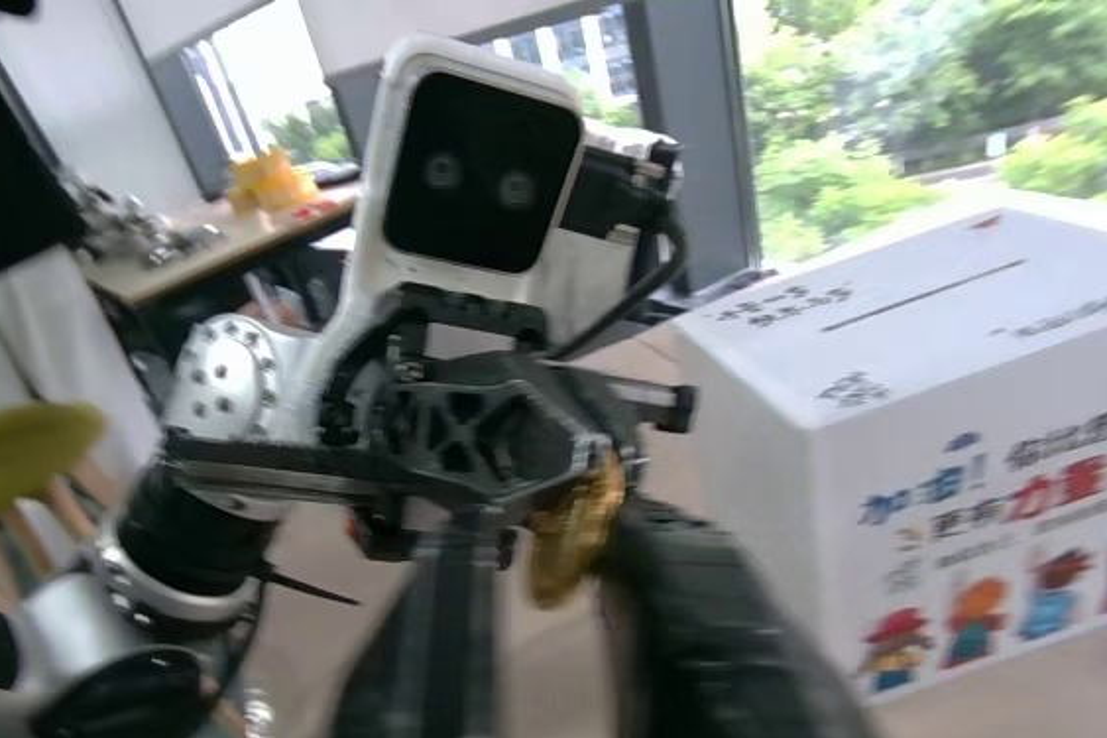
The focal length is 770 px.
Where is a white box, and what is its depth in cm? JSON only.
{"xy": [901, 428], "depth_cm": 29.7}
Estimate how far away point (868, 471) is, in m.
0.30
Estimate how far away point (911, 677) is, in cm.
34.4
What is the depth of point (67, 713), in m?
0.31
